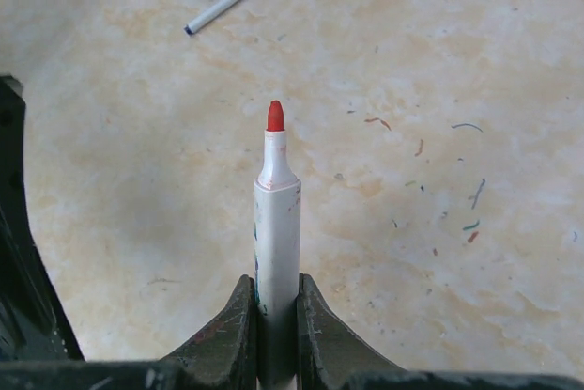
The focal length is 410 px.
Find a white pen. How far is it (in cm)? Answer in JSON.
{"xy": [276, 183], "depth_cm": 10.1}
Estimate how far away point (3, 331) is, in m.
0.20
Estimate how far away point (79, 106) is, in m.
0.43
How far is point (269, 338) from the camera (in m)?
0.09
